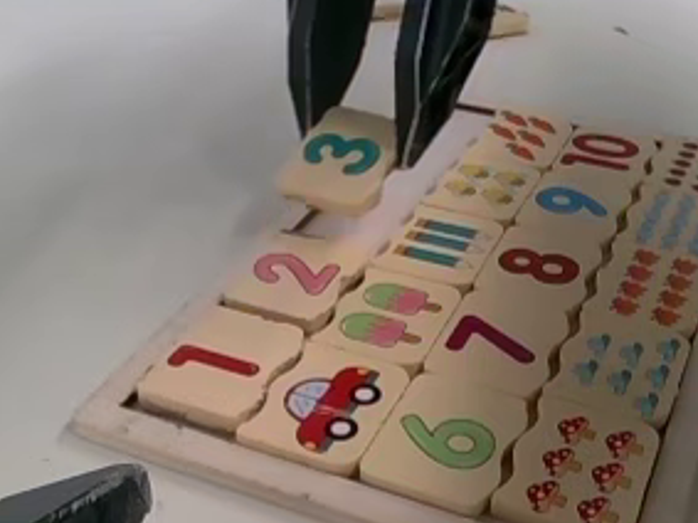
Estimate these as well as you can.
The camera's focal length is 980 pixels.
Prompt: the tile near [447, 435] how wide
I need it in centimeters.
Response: 2.6 centimeters.

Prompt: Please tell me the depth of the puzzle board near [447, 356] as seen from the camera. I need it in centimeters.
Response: 22.8 centimeters.

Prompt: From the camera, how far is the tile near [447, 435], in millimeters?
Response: 207 millimeters.

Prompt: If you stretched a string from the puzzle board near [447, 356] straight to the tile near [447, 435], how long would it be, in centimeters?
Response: 2.8 centimeters.

